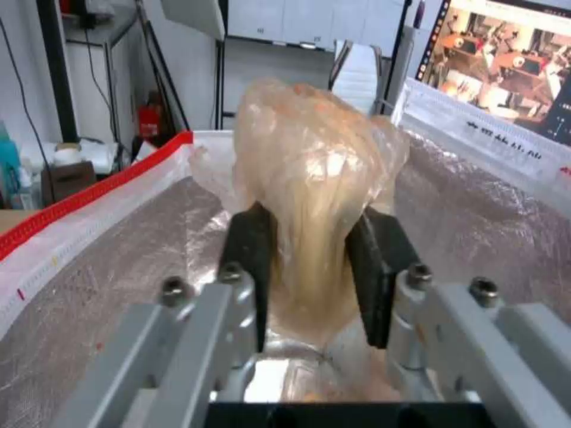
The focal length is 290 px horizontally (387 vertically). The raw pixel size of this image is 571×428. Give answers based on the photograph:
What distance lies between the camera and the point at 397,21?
2933mm

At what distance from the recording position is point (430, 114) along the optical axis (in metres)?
0.28

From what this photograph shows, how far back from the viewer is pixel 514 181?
0.795 feet

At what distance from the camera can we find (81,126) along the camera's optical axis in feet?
4.96

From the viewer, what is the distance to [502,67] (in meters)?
1.01

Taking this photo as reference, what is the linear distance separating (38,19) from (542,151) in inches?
57.84

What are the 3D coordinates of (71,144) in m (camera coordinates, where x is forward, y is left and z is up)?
(1.051, 0.787, 0.188)

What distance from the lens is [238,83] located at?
110.89 inches

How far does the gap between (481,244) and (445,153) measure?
71mm

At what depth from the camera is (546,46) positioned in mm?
932

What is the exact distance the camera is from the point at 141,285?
19.7cm

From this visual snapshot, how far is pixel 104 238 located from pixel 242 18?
2.59 metres

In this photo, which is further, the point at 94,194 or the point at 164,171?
the point at 164,171

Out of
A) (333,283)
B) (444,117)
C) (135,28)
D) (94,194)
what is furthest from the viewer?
(135,28)

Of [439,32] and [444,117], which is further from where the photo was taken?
[439,32]

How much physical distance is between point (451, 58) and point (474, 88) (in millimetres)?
126

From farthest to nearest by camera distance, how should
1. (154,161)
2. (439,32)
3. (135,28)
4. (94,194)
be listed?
(135,28), (439,32), (154,161), (94,194)

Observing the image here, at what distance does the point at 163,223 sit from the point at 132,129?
7.442 ft

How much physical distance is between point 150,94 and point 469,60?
8.239 feet

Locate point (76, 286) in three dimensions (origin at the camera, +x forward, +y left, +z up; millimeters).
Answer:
(168, 123, -33)

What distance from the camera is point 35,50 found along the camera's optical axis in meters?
1.02

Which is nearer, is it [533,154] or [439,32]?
[533,154]

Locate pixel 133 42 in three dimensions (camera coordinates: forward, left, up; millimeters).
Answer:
(2118, 1124, 940)
